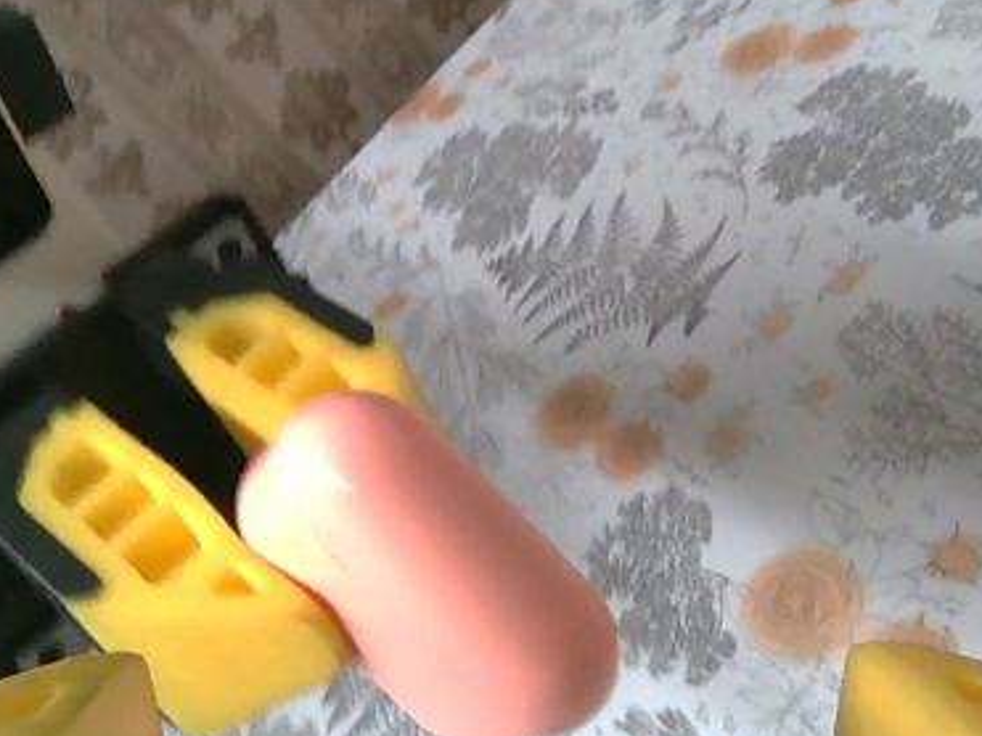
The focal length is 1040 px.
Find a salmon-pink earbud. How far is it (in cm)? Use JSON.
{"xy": [475, 623], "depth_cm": 13.6}
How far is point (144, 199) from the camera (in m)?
0.771
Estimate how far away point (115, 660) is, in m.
0.087
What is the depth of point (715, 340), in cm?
45.0
